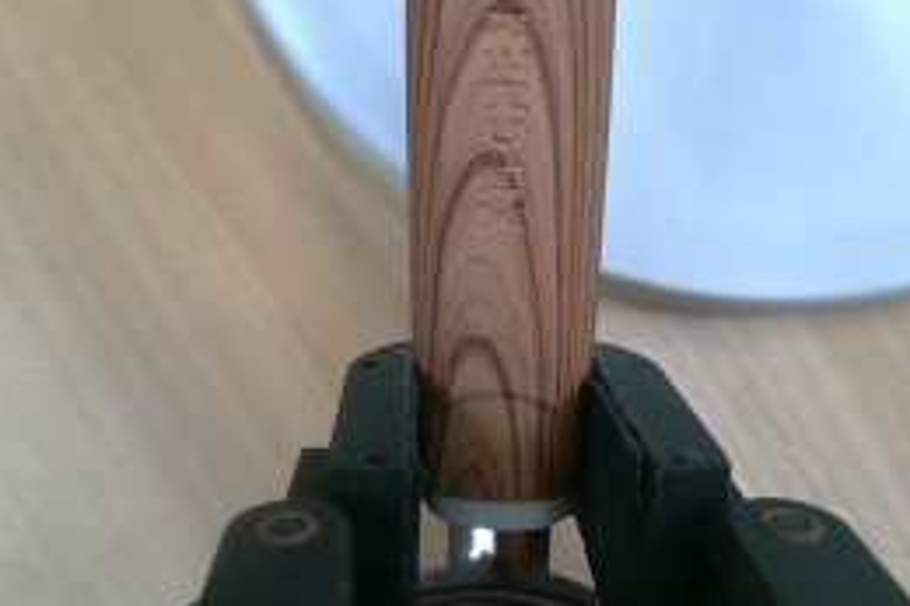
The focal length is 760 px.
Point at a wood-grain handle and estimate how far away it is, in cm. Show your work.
Pixel: (512, 229)
Opposite edges: (411, 239), (600, 239)
Size in the image = 600 − 411 = 189 px
Real size ≈ 2.2 cm
Depth = focal length × real size ÷ size in the image = 760 × 2.2 ÷ 189 = 8.8 cm
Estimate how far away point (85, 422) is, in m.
0.141
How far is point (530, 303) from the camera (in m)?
0.089
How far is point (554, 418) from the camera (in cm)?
9.2
